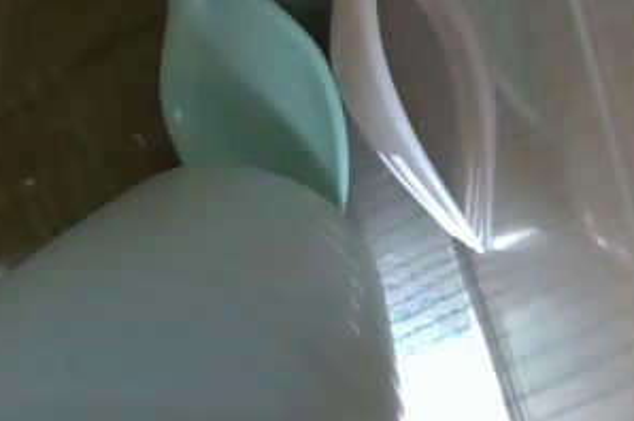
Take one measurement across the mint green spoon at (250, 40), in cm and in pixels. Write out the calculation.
True size ≈ 2.7 cm
Endpoints: (163, 51), (307, 34)
Apparent size = √((307 − 163)² + (51 − 34)²) = 145 px
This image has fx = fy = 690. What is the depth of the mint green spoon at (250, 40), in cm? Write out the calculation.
Distance = focal length × true size / apparent size = 690 × 2.7 / 145 = 12.8 cm
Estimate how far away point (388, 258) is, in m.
0.152
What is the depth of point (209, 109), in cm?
13.3
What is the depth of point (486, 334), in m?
0.160
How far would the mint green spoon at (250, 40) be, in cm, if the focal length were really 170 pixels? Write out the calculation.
Distance = focal length × true size / apparent size = 170 × 2.7 / 145 = 3.2 cm
